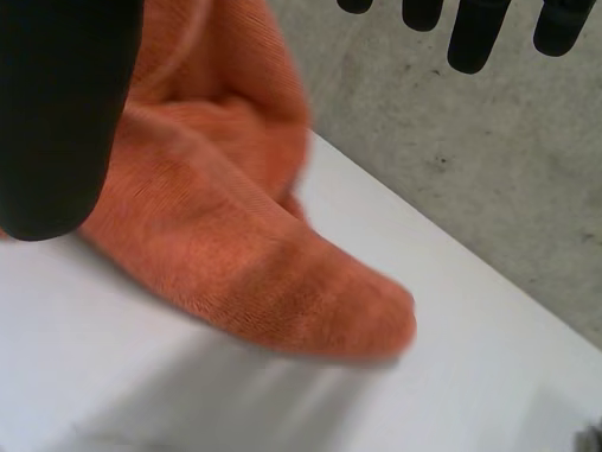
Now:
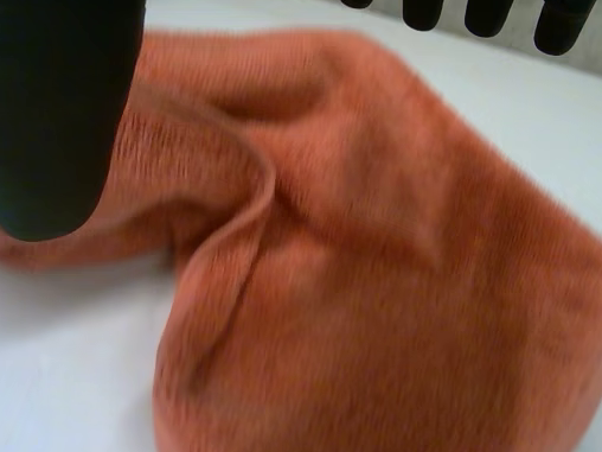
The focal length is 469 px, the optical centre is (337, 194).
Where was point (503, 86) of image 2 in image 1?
[388, 242]
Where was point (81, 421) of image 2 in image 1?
out of view
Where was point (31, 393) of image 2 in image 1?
out of view
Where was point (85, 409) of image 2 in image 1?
out of view
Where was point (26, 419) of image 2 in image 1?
out of view
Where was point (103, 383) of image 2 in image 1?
out of view
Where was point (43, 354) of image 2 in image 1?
out of view
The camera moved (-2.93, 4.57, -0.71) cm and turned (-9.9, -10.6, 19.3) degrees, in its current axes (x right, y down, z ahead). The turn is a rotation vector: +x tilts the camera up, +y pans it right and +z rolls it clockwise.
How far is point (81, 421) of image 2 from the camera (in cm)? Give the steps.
In image 1: out of view, so can't triangulate
Depth ≈ 16.7 cm
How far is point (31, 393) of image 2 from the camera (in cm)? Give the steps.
In image 1: out of view, so can't triangulate
Depth ≈ 17.3 cm
